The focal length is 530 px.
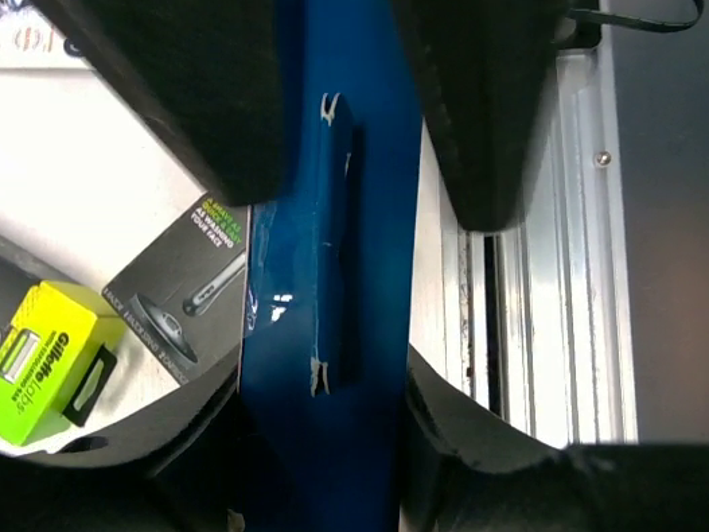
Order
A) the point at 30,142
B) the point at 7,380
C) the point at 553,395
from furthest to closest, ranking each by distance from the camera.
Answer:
the point at 30,142 > the point at 553,395 > the point at 7,380

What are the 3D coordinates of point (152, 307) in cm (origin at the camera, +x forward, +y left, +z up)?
(32.7, 12.6, -2.6)

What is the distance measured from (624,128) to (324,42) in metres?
0.35

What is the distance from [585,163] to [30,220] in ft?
1.36

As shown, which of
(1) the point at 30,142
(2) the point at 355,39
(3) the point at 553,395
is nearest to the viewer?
(2) the point at 355,39

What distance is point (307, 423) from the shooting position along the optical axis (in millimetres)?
103

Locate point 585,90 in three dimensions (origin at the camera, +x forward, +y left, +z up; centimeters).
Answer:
(39.1, -16.9, 12.8)

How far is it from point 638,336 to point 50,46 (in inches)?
18.58

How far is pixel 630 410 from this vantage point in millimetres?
363

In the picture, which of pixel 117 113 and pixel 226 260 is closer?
pixel 226 260

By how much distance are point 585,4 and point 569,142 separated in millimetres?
100

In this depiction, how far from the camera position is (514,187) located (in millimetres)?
62

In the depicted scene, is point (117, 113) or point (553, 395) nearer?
point (553, 395)

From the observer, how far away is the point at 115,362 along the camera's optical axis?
34.7cm

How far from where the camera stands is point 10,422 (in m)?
0.32

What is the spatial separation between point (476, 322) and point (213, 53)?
1.089 feet

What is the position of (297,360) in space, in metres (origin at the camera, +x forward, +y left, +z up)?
(0.104, 0.011, -0.019)

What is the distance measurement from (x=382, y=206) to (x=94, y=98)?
378mm

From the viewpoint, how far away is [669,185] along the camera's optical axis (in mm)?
381

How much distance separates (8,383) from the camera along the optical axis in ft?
1.07

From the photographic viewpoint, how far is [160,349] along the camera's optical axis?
32.4 cm

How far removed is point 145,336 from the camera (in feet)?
1.07

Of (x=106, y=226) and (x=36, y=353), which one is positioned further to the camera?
(x=106, y=226)
